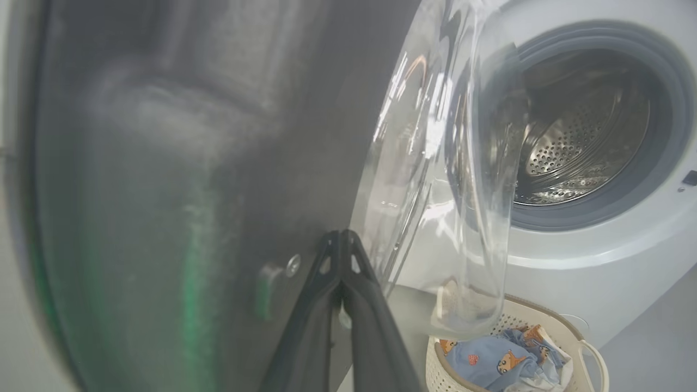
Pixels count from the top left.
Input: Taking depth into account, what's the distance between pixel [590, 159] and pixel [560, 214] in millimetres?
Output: around 107 millimeters
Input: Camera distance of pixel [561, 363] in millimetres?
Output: around 464 millimeters
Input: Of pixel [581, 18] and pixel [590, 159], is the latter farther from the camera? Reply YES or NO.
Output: YES
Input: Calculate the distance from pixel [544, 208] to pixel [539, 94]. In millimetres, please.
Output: around 209 millimeters
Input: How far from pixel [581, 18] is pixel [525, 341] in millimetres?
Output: around 541 millimeters
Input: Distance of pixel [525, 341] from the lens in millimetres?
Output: around 498 millimeters
